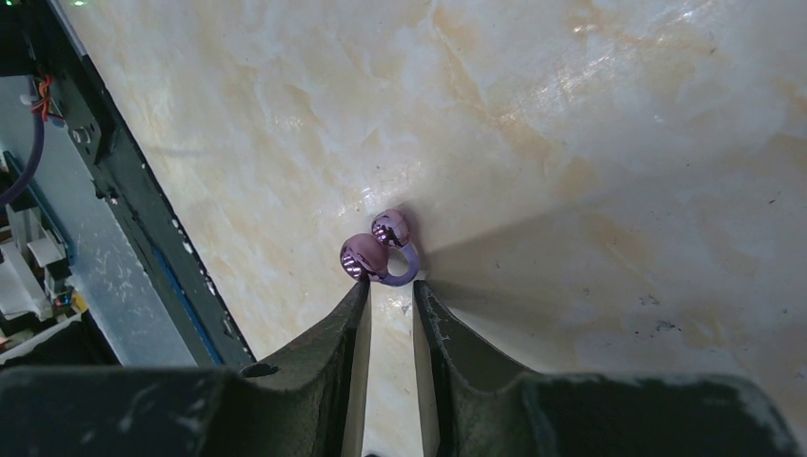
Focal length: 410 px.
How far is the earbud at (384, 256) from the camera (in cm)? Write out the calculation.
Actual size ≈ 2.2 cm
Endpoints: (367, 234), (405, 283)
Apparent size = √((405 − 367)² + (283 − 234)²) = 62 px
Depth = focal length × actual size ÷ apparent size = 410 × 2.2 ÷ 62 = 14.5 cm
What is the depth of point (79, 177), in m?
0.398
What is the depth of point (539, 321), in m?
0.124
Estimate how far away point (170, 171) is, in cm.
25.9
